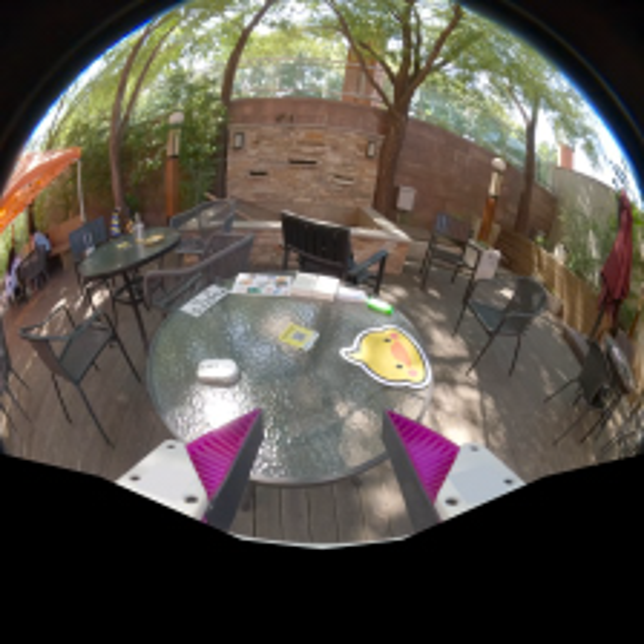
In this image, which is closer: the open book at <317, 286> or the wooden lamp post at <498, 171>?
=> open book
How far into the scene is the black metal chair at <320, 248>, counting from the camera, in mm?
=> 1368
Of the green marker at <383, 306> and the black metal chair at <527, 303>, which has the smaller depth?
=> green marker
